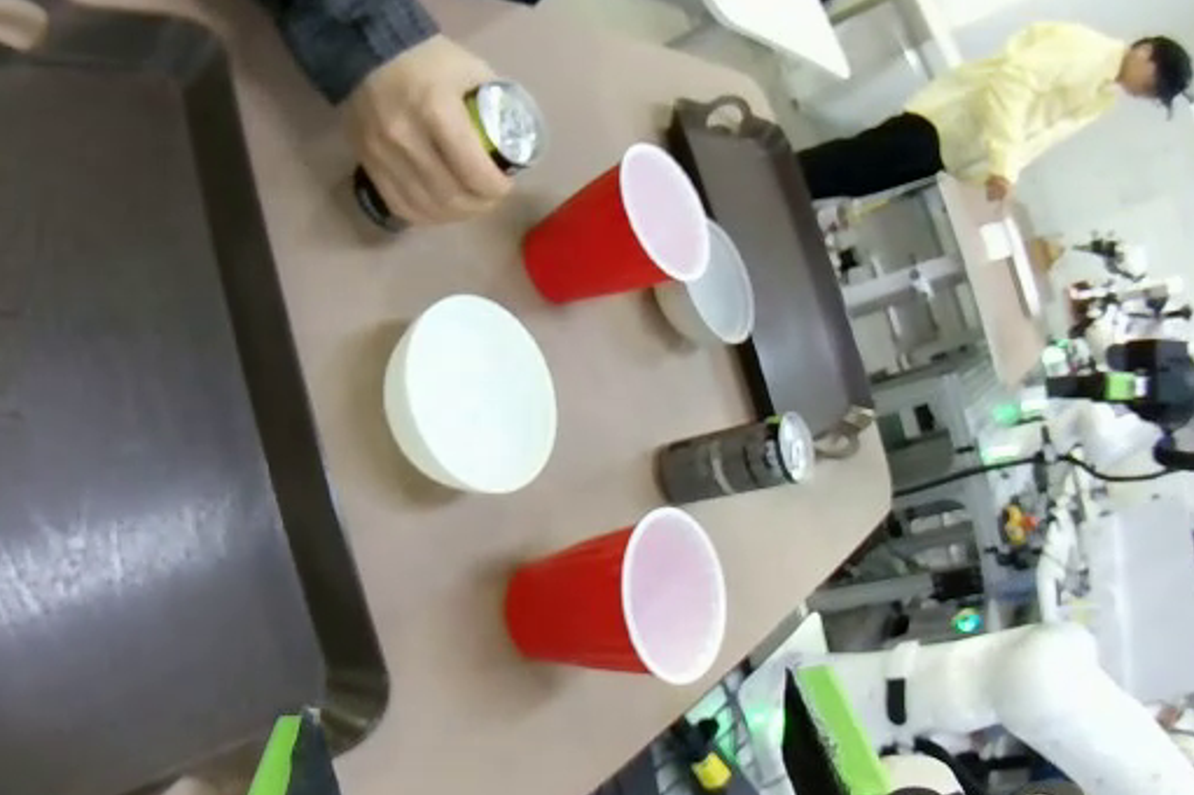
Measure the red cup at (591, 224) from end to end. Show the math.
Real size ≈ 12.3 cm
Endpoints: (529, 235), (702, 206)
Size in pixels = √((702 - 529)² + (235 - 206)²) = 175 px
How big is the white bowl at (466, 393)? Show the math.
Real size ≈ 10.9 cm
Endpoints: (469, 295), (469, 489)
Size in pixels = 489 - 295 = 194 px
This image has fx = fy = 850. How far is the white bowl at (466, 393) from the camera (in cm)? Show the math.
Distance from the camera = focal length · real size / size in pixels = 850 · 10.9 / 194 = 47.8 cm
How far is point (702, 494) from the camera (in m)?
0.63
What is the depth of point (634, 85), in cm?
78.8
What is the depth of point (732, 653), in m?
0.67
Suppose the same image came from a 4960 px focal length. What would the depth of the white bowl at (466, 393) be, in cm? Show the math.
Distance from the camera = focal length · real size / size in pixels = 4960 · 10.9 / 194 = 278.7 cm
